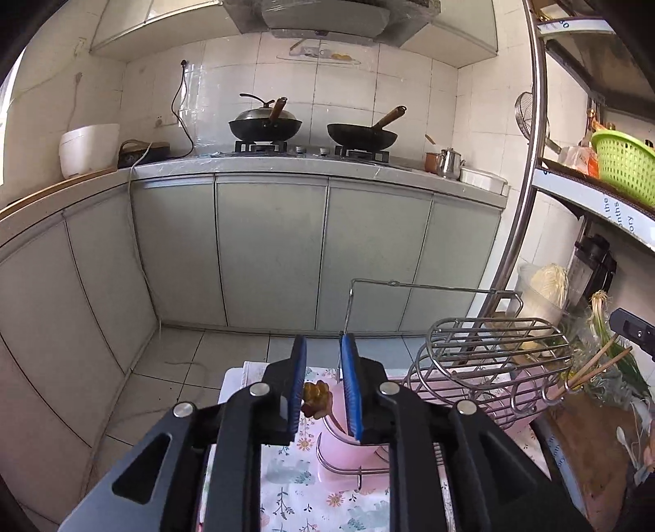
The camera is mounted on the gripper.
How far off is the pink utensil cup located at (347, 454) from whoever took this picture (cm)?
18.2 centimeters
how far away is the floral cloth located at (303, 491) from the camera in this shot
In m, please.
0.229 meters
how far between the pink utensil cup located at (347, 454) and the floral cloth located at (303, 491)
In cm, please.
12.8 centimeters
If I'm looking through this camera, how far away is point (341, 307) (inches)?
42.2 inches
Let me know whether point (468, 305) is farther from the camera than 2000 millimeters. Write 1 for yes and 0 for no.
0
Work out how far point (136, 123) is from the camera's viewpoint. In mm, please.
981 millimeters
